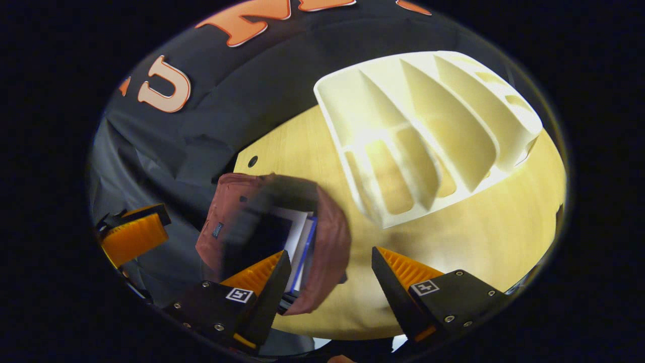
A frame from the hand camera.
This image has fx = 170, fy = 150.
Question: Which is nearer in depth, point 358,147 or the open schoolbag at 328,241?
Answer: The open schoolbag at 328,241.

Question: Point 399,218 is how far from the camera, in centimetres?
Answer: 22.2 centimetres.

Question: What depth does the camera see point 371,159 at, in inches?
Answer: 11.2 inches.

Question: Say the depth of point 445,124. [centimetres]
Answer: 22.0 centimetres.

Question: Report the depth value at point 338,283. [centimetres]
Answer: 21.5 centimetres.

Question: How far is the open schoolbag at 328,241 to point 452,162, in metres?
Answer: 0.249 metres.

